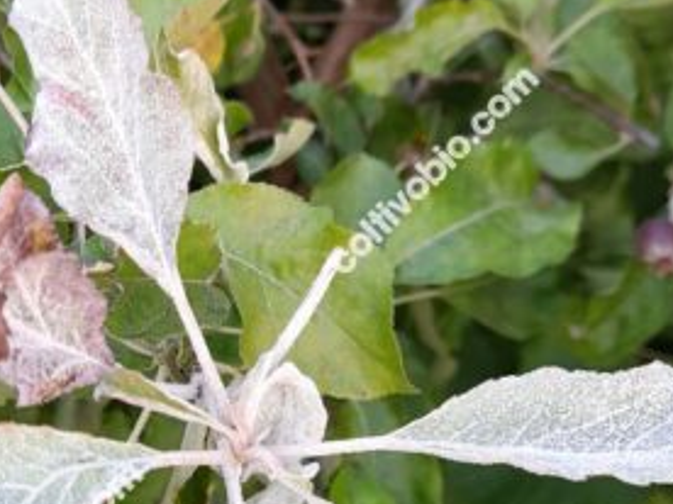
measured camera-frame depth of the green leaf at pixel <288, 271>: 39 centimetres
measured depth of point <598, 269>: 57 centimetres
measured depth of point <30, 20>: 32 centimetres
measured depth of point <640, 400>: 34 centimetres
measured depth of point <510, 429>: 34 centimetres
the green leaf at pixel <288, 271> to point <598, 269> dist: 20 centimetres
